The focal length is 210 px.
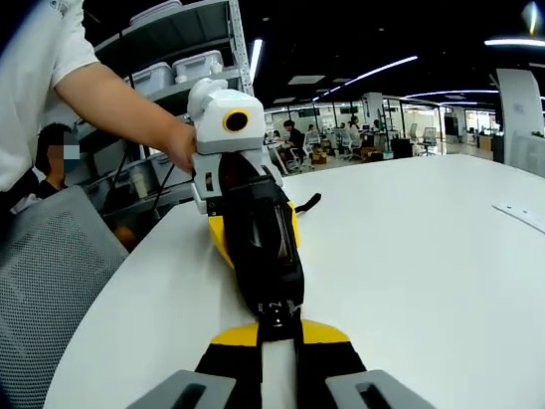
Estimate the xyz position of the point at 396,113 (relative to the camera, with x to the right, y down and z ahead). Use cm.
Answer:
(335.2, -259.0, 469.6)

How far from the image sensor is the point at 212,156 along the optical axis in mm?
222

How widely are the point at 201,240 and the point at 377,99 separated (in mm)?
6001

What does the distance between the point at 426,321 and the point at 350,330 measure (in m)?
0.051

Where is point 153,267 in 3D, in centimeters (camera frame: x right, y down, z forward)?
(-15.3, 7.6, 22.9)

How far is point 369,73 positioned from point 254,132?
5.430m

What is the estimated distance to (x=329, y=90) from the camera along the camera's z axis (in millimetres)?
5019

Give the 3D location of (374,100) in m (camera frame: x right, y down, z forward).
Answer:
(2.666, -2.870, 4.668)

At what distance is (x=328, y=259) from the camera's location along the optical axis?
0.184 meters

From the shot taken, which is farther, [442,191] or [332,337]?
[442,191]

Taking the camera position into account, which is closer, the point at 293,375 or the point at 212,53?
the point at 293,375

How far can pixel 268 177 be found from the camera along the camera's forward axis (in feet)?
0.486

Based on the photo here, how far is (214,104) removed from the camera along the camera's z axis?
179mm

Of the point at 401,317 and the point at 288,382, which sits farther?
the point at 401,317

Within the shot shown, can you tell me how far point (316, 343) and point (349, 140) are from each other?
489.9 cm

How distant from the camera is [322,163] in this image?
14.866 ft

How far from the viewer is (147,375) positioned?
84 mm

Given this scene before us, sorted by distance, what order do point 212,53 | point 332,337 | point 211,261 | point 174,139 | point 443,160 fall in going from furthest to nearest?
point 212,53
point 443,160
point 174,139
point 211,261
point 332,337

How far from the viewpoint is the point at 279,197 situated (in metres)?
0.138

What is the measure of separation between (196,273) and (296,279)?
5.13 inches

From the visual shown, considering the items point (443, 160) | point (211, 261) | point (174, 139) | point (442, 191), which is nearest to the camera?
point (211, 261)

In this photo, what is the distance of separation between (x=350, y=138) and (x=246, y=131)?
15.590 feet

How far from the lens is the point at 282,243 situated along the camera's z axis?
0.122 metres
